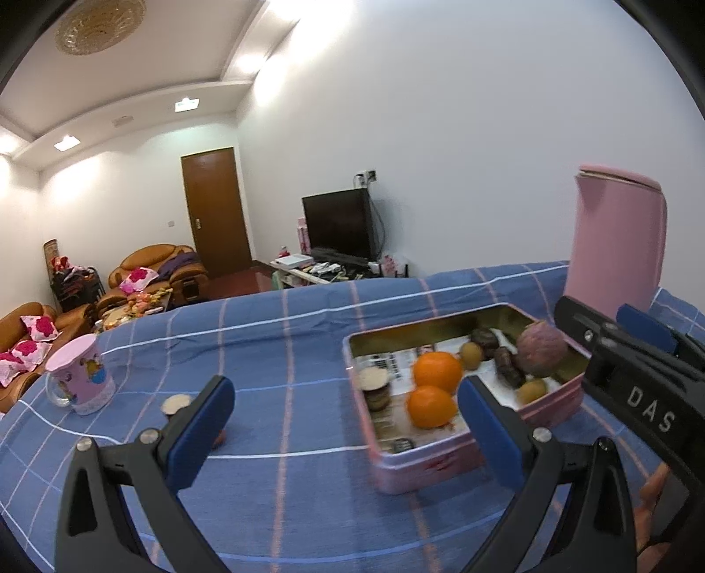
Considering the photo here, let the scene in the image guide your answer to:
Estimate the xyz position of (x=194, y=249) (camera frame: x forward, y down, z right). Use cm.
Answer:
(371.5, -81.6, -234.7)

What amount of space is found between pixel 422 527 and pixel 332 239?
6.085 feet

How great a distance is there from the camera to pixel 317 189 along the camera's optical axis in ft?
7.048

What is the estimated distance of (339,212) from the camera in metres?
1.711

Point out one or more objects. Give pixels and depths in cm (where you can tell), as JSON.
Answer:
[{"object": "pink tin", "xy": [440, 467], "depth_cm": 13.8}, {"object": "large purple fruit", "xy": [540, 355], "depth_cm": 17.6}, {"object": "pink mug", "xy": [81, 378]}, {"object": "small jar", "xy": [375, 383], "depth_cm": 21.5}]

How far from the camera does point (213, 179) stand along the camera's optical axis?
3.621 metres

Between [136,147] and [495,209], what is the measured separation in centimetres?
464.8

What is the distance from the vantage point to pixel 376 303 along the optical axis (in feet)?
1.066

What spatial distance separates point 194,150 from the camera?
3.307 metres

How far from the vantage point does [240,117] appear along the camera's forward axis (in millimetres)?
3333

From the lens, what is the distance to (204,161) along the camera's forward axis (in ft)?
11.319

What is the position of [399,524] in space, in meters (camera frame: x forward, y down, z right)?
(0.121, 0.137, 0.034)

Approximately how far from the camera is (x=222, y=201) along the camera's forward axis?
12.505ft

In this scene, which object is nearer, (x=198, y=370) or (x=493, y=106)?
(x=198, y=370)

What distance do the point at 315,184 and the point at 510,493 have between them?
2.348 m

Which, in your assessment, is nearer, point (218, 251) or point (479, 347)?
point (479, 347)

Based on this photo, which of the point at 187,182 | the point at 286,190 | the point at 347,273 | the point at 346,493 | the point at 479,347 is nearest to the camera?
the point at 346,493

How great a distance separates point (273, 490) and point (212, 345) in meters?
0.214
